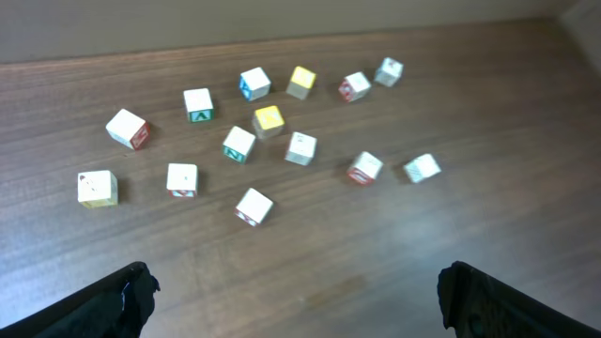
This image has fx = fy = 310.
Report the distance the white cube near x=126, y=127 lies ahead of the fingertips along the gripper's heading. [meters] No need to be exact. -> 0.26 m.
Report the distance the yellow cube near x=303, y=76 lies ahead of the fingertips along the gripper's heading. [meters] No need to be exact. -> 0.37 m.
Report the distance the green-marked cube near x=197, y=97 lies ahead of the fingertips along the gripper's heading. [meters] No need to be exact. -> 0.31 m.
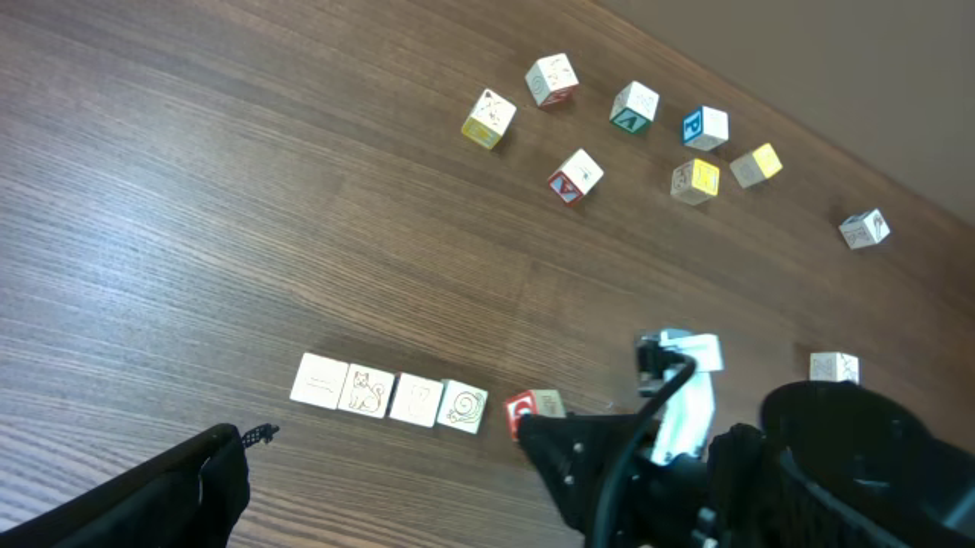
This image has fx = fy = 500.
Report the distance the yellow cube near x=695, y=177 lies ahead of the fingertips along the gripper's heading. [meters] No need to be exact. -> 0.38 m.
Report the distance the green-marked cube near x=634, y=105 lies ahead of the fingertips along the gripper's heading. [meters] No need to be exact. -> 0.39 m.
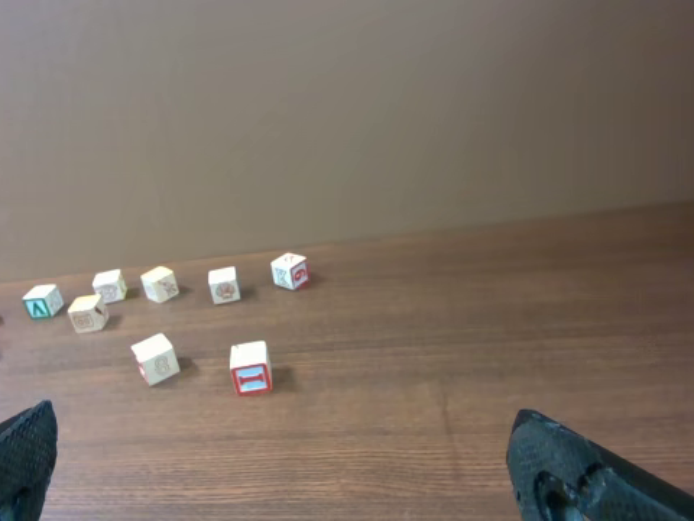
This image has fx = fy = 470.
Report the distance the white cube near x=153, y=353 lies ahead of the fingertips along the gripper's heading. [meters] No need to be exact. -> 0.27 m.
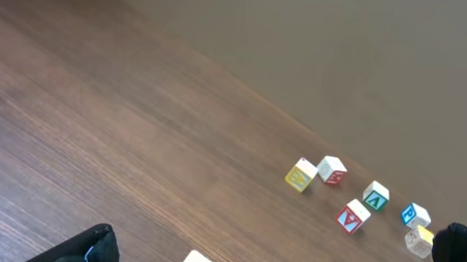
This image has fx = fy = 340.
Report the distance the yellow cube near x=301, y=174 lies ahead of the fingertips along the gripper's heading. [meters] No need to be exact. -> 0.30 m.
